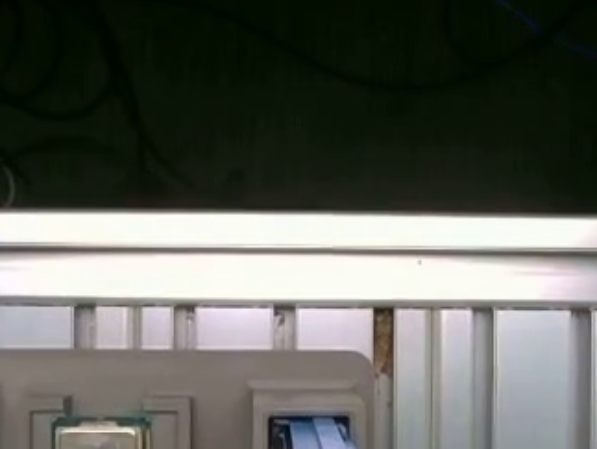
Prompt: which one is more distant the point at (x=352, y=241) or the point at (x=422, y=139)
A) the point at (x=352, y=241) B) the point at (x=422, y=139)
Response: B)

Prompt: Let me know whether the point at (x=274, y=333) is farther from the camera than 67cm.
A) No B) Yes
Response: A)

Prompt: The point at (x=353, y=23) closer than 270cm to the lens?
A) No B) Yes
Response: B)

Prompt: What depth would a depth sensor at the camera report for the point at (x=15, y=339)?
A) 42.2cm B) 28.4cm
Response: B)

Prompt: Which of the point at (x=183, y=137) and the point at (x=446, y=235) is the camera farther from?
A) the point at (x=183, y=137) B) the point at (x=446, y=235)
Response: A)

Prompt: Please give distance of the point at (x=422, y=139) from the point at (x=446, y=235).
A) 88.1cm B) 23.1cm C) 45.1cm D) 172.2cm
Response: A)

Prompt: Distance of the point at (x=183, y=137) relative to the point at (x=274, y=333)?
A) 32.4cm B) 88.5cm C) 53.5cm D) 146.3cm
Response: B)

